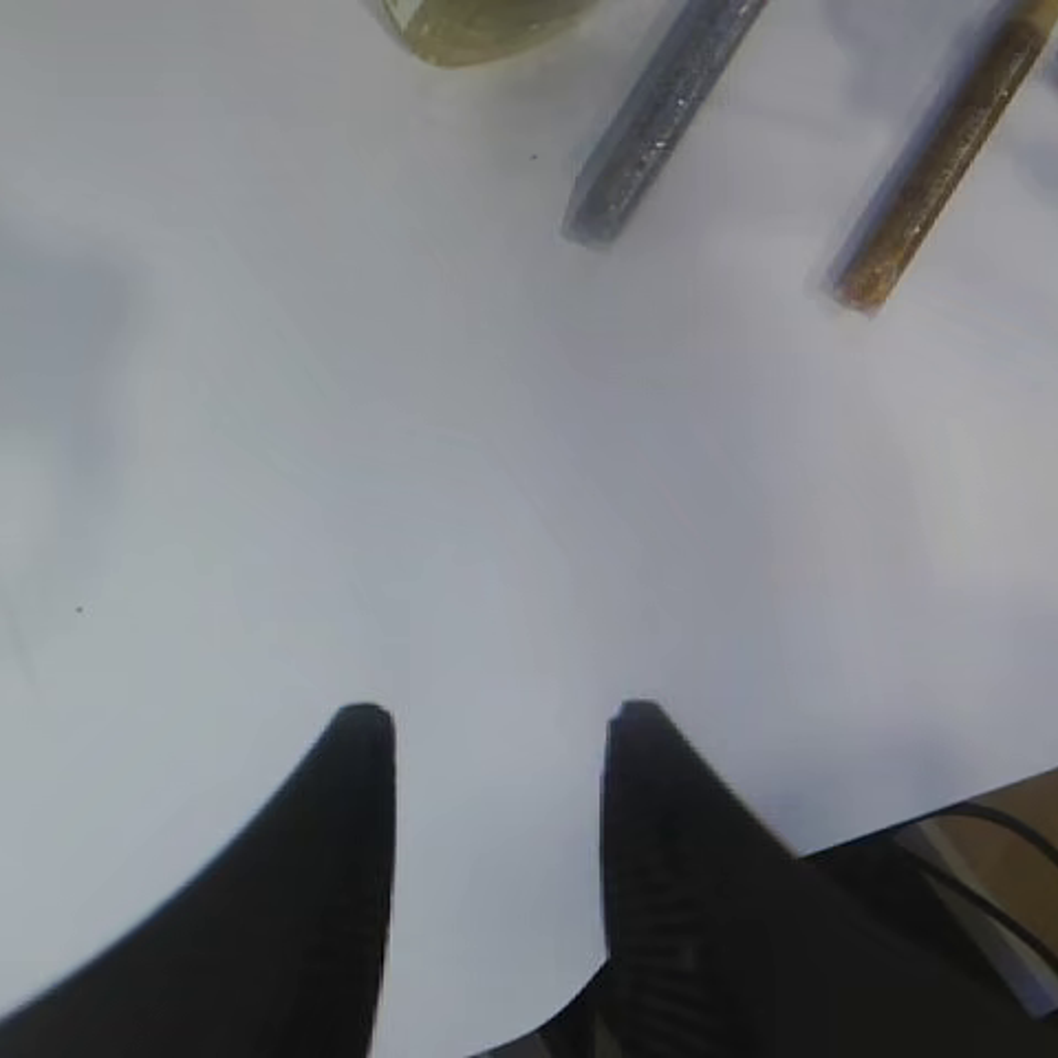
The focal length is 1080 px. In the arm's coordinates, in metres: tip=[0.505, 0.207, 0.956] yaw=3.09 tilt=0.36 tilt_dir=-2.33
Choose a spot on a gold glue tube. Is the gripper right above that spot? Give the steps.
Gold glue tube: pixel (977, 109)
Going straight down, the gripper lands at: (335, 540)
Offset right in the picture ≈ 0.195 m
Offset up in the picture ≈ 0.128 m
Picture right, in the arm's axes = (cos(yaw), sin(yaw)) = (cos(3.09), sin(3.09)) = (-0.999, 0.052)
Picture up, in the arm's axes = (-sin(yaw), cos(yaw)) = (-0.052, -0.999)
Move = offset right * picture right + offset up * picture up = 0.195 * (-0.999, 0.052) + 0.128 * (-0.052, -0.999) = (-0.201, -0.118) m
Target = tip + move = (0.505, 0.207) + (-0.201, -0.118) = (0.304, 0.089) m
Length of the move = sqrt((-0.201)^2 + (-0.118)^2) = 0.233 m
Lined up (within 0.02 m)? 0.233 >= 0.02, so no
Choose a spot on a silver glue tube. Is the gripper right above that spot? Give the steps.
Silver glue tube: pixel (679, 78)
Going straight down, the gripper lands at: (335, 540)
Offset right in the picture ≈ 0.097 m
Offset up in the picture ≈ 0.130 m
Picture right, in the arm's axes = (cos(yaw), sin(yaw)) = (cos(3.09), sin(3.09)) = (-0.999, 0.052)
Picture up, in the arm's axes = (-sin(yaw), cos(yaw)) = (-0.052, -0.999)
Move = offset right * picture right + offset up * picture up = 0.097 * (-0.999, 0.052) + 0.130 * (-0.052, -0.999) = (-0.104, -0.125) m
Target = tip + move = (0.505, 0.207) + (-0.104, -0.125) = (0.401, 0.082) m
Length of the move = sqrt((-0.104)^2 + (-0.125)^2) = 0.163 m
Lined up (within 0.02 m)? 0.163 >= 0.02, so no
